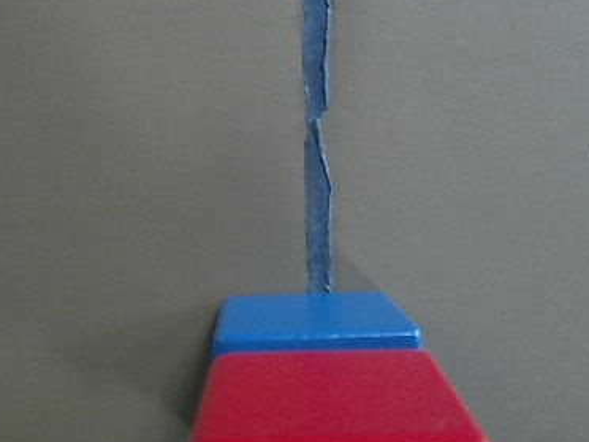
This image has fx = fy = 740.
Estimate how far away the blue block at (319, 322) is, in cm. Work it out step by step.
Real size ≈ 5.0 cm
Endpoints: (216, 327), (411, 318)
Size in the image = √((411 − 216)² + (327 − 318)²) = 195 px
Depth = focal length × real size / size in the image = 740 × 5.0 / 195 = 19.0 cm
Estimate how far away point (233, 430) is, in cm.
12.8
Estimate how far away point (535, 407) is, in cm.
22.7
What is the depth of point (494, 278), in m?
0.23
